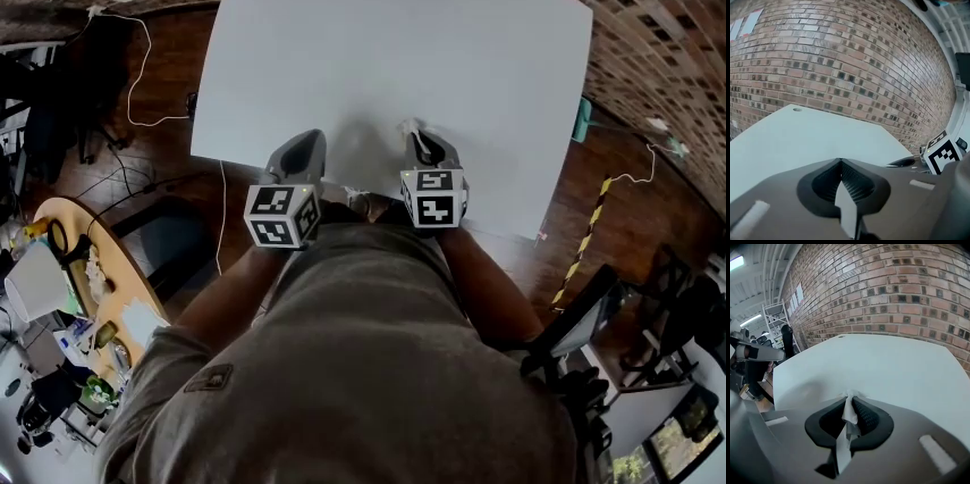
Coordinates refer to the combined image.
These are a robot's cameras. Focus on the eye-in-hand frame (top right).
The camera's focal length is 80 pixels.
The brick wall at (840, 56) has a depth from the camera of 17 inches.
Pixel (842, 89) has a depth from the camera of 21 inches.
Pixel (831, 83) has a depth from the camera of 20 inches.
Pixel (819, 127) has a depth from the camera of 13 inches.
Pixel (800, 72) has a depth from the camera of 16 inches.
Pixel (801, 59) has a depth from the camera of 15 inches.
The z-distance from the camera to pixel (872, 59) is 19 inches.
